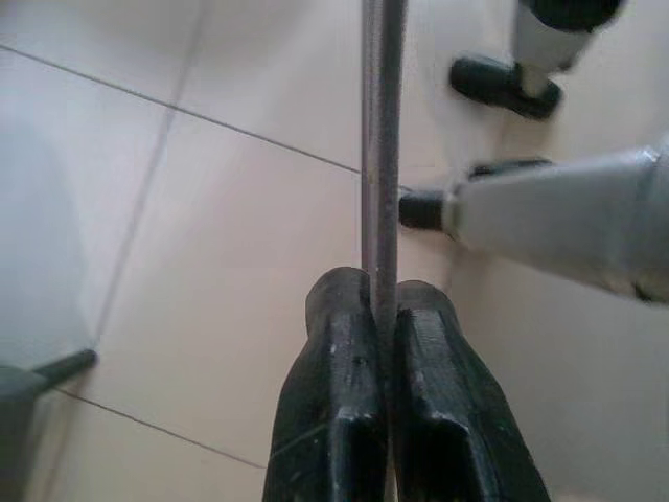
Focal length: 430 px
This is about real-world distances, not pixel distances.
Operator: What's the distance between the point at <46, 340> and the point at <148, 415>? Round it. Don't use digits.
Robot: Twenty-five centimetres.
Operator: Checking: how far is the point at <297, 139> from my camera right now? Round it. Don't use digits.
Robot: Seventy-four centimetres.
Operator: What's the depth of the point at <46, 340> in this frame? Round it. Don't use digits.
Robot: Eighty-one centimetres.
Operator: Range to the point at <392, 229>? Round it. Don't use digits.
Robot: Seven centimetres.
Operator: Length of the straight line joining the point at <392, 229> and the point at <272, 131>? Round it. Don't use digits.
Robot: Seventy-two centimetres.
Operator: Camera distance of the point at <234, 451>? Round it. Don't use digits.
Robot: Eighty centimetres.
